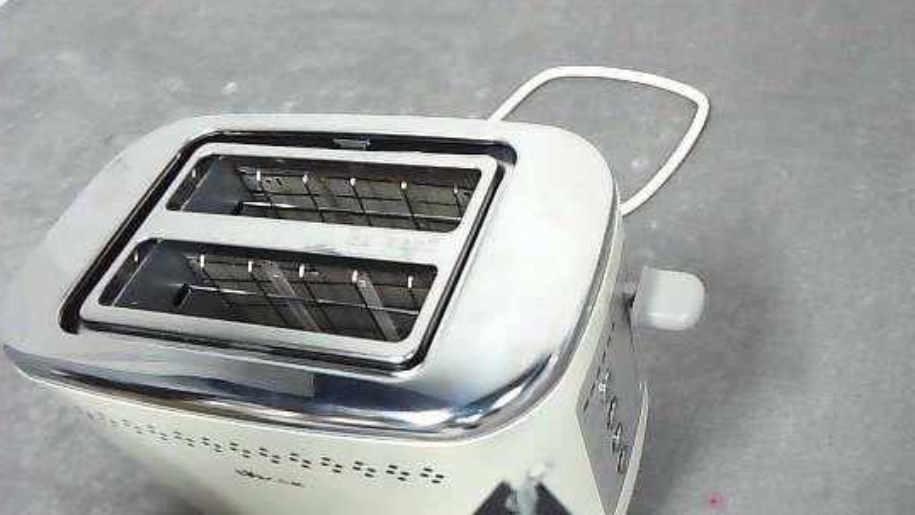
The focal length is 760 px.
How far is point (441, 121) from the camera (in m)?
0.344
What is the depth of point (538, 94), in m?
0.645
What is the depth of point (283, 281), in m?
0.329
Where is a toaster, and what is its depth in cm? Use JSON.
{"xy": [359, 369], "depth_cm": 26.6}
